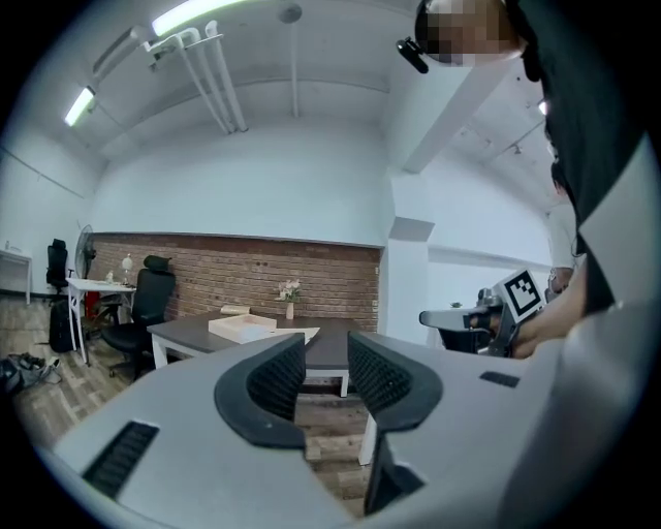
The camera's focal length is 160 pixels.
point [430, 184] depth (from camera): 1.59 m
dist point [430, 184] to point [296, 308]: 2.04 m
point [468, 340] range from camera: 0.18 m
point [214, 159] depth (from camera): 1.34 m
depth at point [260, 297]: 1.32 m
